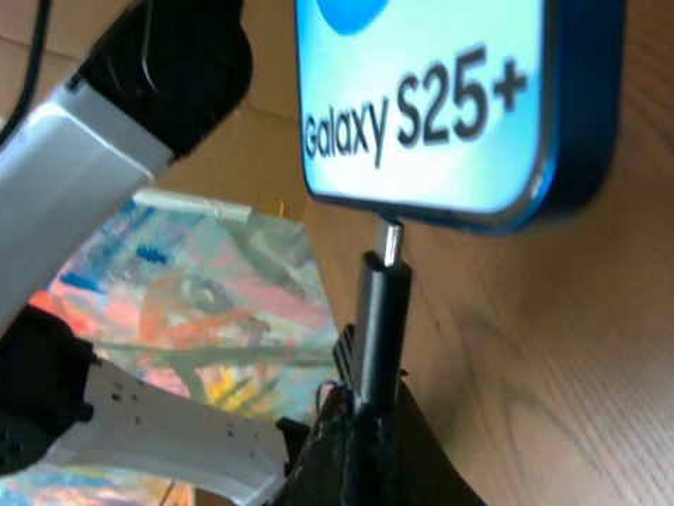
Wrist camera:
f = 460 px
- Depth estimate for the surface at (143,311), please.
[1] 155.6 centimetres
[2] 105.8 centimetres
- [2] 105.8 centimetres
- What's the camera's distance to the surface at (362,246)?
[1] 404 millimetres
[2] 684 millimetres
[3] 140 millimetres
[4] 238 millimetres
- [2] 684 millimetres
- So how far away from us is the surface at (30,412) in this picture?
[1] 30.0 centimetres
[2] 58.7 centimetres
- [1] 30.0 centimetres
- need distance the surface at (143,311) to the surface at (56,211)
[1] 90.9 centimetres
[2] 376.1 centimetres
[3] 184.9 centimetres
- [1] 90.9 centimetres
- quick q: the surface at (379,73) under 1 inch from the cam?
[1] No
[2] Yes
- [1] No
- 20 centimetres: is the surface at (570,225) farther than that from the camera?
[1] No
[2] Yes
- [2] Yes
